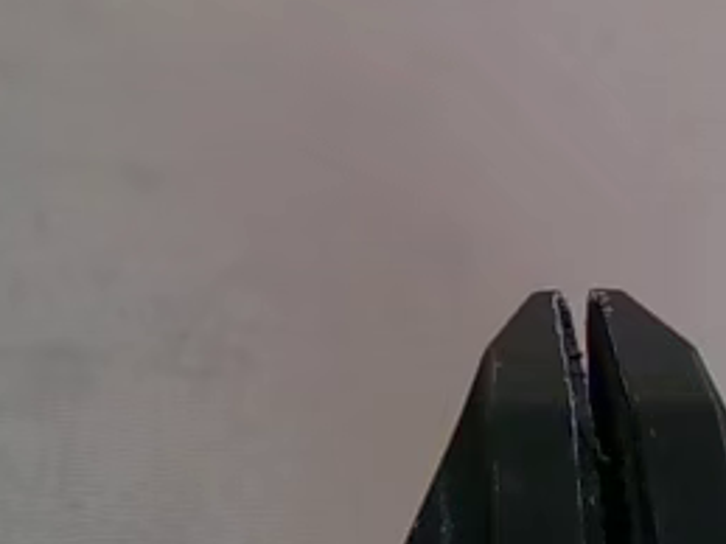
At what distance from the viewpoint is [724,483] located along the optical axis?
0.241 feet

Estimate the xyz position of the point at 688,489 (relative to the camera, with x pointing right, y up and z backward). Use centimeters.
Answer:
(2.1, -1.4, -7.3)

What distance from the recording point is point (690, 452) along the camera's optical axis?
0.246 feet

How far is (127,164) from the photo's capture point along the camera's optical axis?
0.18 metres

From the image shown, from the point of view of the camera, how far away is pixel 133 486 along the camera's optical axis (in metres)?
0.17

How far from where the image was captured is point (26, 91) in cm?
18.2

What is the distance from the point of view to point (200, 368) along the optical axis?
0.563 ft

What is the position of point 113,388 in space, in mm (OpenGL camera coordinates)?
(-36, -17, -169)

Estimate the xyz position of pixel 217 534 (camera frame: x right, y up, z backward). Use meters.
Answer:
(-0.021, -0.037, -0.166)

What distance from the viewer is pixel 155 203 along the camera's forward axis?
17.9 centimetres

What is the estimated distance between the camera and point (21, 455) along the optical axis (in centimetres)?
16.3

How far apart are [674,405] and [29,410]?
0.364 feet

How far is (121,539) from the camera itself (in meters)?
0.16
